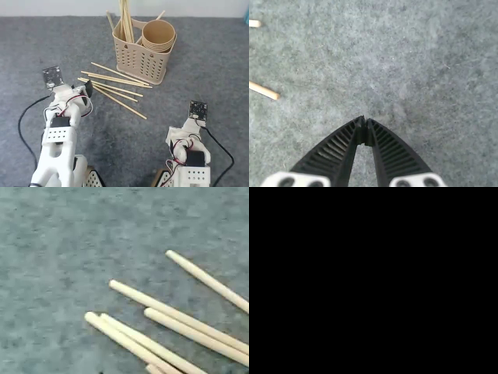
Q: How far is pixel (x=105, y=266) from pixel (x=198, y=247)?
(1) 102 millimetres
(2) 60 millimetres
(3) 21 millimetres
(4) 35 millimetres
A: 2
Q: Checking: how far is pixel (x=55, y=295) from pixel (x=228, y=277)?
(1) 173 millimetres
(2) 103 millimetres
A: 2
Q: camera to pixel (x=85, y=259) distance pls
(1) 162 millimetres
(2) 112 millimetres
(3) 235 millimetres
A: 3
Q: Say how far pixel (x=85, y=259) is from pixel (x=16, y=238).
(1) 173 millimetres
(2) 67 millimetres
(3) 42 millimetres
(4) 107 millimetres
A: 3
Q: How far away from the viewer does pixel (x=228, y=277) sit?
(1) 343 millimetres
(2) 491 millimetres
(3) 167 millimetres
(4) 239 millimetres
A: 4
